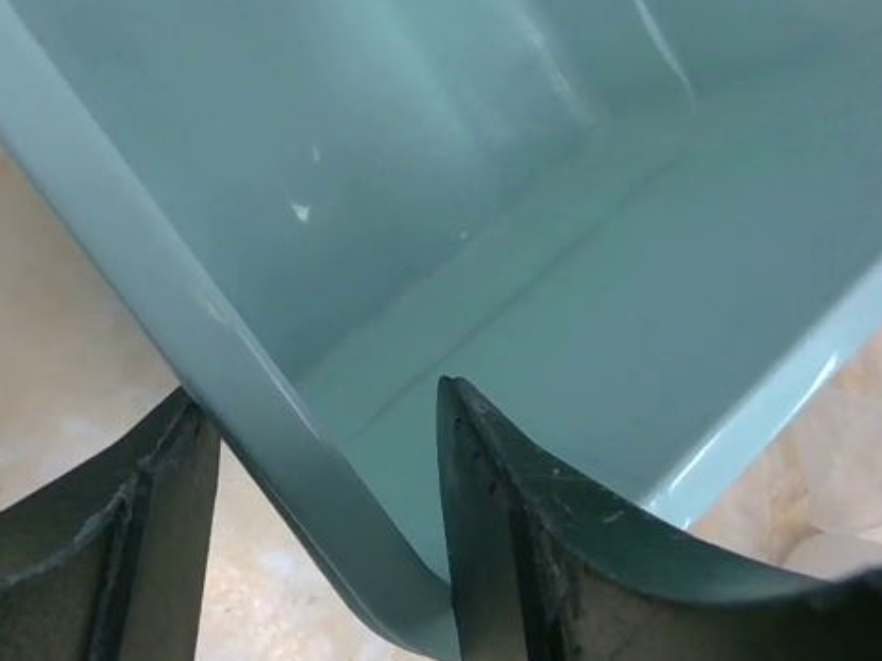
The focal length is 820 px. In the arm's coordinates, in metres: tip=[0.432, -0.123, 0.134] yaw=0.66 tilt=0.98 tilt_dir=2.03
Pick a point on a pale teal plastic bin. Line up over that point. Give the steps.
Pale teal plastic bin: pixel (538, 117)
Going straight down, the gripper lands at: (220, 384)
Offset right in the picture ≈ 0.116 m
Offset up in the picture ≈ 0.097 m
Picture right, in the arm's axes = (cos(yaw), sin(yaw)) = (cos(0.66), sin(0.66)) = (0.790, 0.613)
Picture up, in the arm's axes = (-sin(yaw), cos(yaw)) = (-0.613, 0.790)
Move = offset right × picture right + offset up × picture up = 0.116 × (0.790, 0.613) + 0.097 × (-0.613, 0.790) = (0.032, 0.148) m
Target = tip + move = (0.432, -0.123) + (0.032, 0.148) = (0.464, 0.025) m
Distance to move = √(0.032² + 0.148²) = 0.151 m
Lined up already (within 0.02 m)? 0.151 ≥ 0.02, so no
